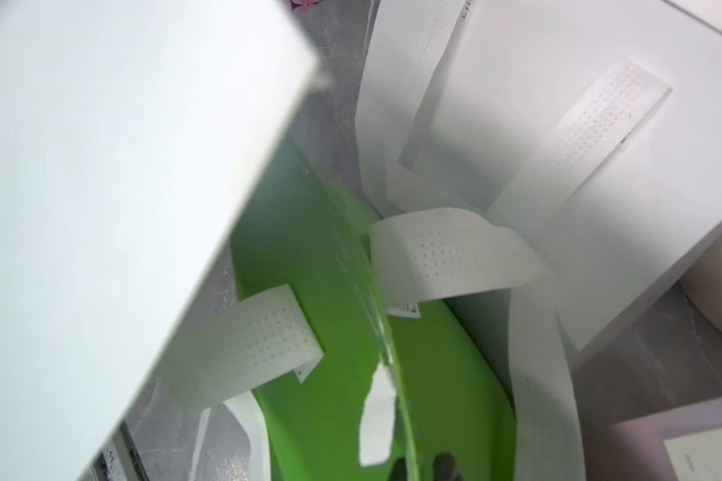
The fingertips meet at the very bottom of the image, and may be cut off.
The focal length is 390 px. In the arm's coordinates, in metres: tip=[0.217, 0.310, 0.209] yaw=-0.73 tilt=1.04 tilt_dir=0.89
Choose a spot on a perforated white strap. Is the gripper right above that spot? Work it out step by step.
Perforated white strap: at (620, 101)
Where the gripper would land: (415, 477)
Offset right in the image ≈ 0.082 m
Offset up in the image ≈ 0.123 m
Image right, in the arm's axes = (cos(yaw), sin(yaw)) = (cos(-0.73), sin(-0.73)) = (0.745, -0.667)
Image up, in the arm's axes = (-sin(yaw), cos(yaw)) = (0.667, 0.745)
Move = offset right · image right + offset up · image up = 0.082 · (0.745, -0.667) + 0.123 · (0.667, 0.745) = (0.143, 0.037) m
Goal = tip + move = (0.217, 0.310) + (0.143, 0.037) = (0.360, 0.347) m
Length of the move = √(0.143² + 0.037²) = 0.148 m
Lined up (within 0.02 m)? 0.148 ≥ 0.02, so no
